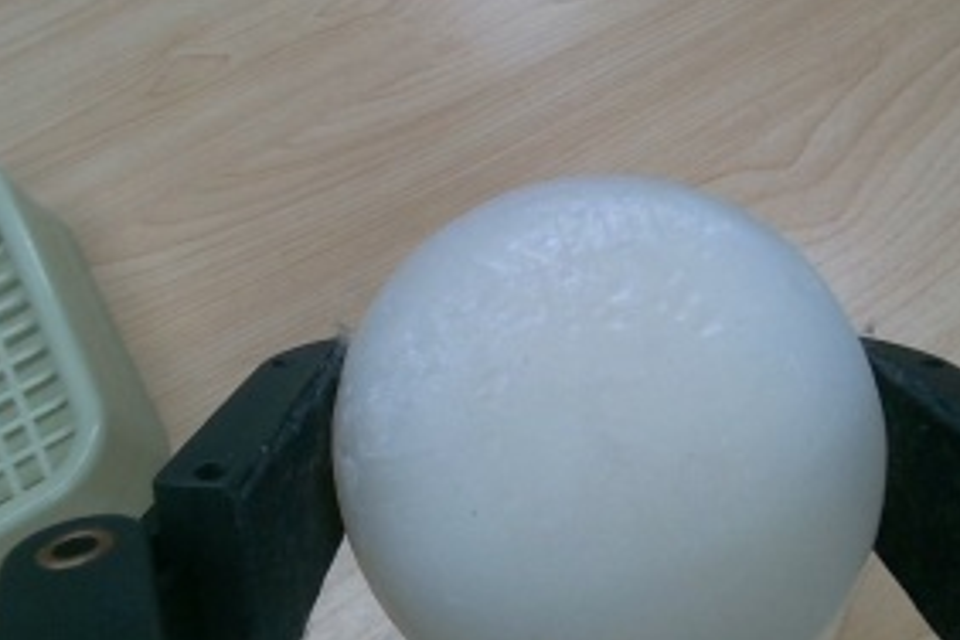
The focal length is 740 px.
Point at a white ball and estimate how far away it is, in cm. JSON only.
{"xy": [611, 437], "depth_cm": 7.5}
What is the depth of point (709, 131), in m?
0.257
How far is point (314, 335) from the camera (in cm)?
23.1
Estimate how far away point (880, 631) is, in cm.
19.0
